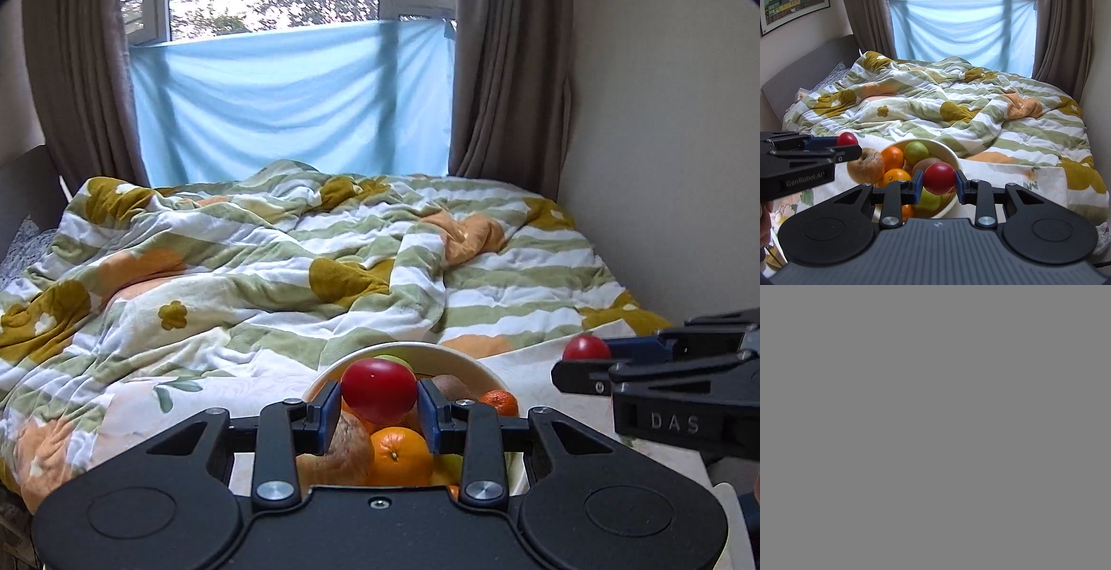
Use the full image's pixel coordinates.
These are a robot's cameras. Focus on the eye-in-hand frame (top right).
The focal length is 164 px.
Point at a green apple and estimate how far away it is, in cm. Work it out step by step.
Location: (916, 151)
Opposite edges: (904, 158), (926, 146)
Size in the image = sqrt((926 - 904)**2 + (158 - 146)**2) = 25 px
Real size ~ 4.8 cm
Depth = focal length * real size / size in the image = 164 * 4.8 / 25 = 31.5 cm
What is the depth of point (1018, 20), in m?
0.92
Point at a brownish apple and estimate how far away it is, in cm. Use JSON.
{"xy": [866, 166], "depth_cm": 24.5}
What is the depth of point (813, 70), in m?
0.99
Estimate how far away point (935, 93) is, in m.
0.81
